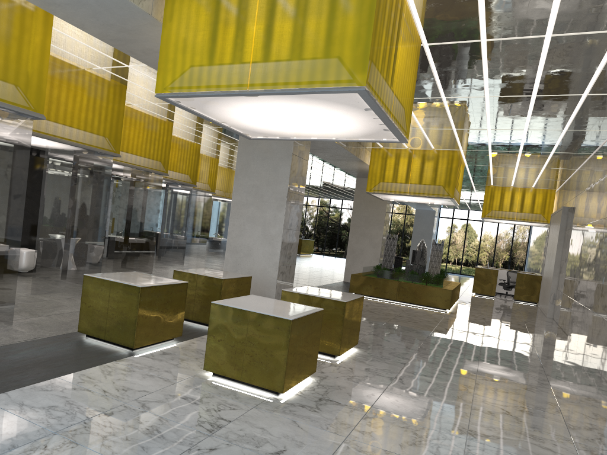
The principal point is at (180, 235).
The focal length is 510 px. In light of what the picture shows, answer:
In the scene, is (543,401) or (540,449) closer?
(540,449)

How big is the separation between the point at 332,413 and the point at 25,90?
7162 mm

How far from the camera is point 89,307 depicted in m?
8.96

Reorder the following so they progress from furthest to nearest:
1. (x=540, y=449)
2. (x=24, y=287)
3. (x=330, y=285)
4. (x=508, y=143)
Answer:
1. (x=330, y=285)
2. (x=508, y=143)
3. (x=24, y=287)
4. (x=540, y=449)

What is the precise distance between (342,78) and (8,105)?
18.0ft

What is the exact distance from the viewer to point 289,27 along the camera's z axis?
21.3 ft

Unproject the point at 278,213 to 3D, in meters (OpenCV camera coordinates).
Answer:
(2.63, -0.58, 13.52)

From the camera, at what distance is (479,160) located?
19749mm

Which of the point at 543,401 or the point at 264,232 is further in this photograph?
the point at 264,232

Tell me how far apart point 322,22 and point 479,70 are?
551cm

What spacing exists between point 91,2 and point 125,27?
0.95m

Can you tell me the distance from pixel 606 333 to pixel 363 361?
19.5ft

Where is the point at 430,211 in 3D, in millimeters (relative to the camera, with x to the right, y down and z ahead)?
(21880, -2100, 44247)

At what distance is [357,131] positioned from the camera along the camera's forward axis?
8537mm

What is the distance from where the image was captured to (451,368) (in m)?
10.0

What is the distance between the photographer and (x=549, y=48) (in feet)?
27.8

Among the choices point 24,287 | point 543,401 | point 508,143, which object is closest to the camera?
point 543,401

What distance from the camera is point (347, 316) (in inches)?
384

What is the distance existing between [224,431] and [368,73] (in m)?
4.53

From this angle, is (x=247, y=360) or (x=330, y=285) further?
(x=330, y=285)

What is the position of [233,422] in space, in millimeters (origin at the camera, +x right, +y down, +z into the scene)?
(633, 2253, 6093)

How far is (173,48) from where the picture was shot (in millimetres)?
7445

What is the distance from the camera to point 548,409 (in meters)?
8.12
